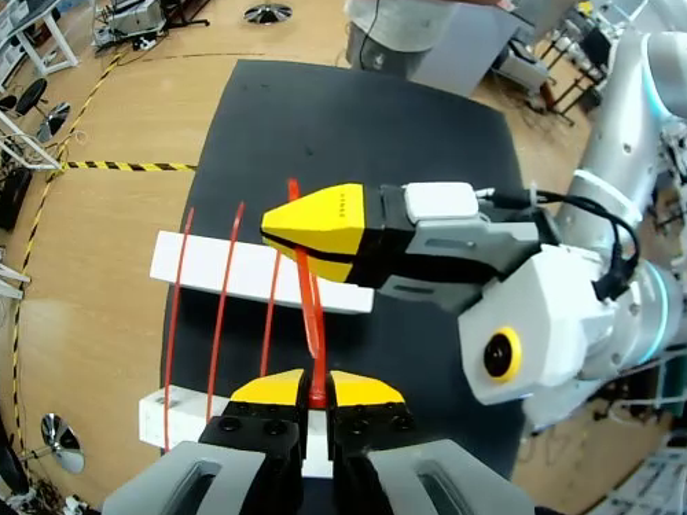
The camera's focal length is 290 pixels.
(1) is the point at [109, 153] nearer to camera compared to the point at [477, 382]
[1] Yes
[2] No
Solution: [2]
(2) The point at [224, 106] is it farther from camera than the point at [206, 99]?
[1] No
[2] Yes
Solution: [1]
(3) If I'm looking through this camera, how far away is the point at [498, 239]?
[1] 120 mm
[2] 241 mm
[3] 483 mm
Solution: [1]
